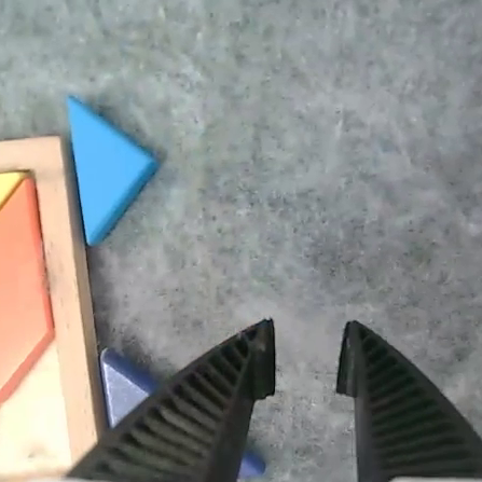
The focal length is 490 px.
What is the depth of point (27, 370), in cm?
16.4
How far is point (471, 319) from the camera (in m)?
0.17
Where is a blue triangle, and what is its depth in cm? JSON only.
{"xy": [105, 166], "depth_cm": 15.9}
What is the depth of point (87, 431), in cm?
16.2
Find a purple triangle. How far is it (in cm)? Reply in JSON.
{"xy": [122, 387], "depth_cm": 16.2}
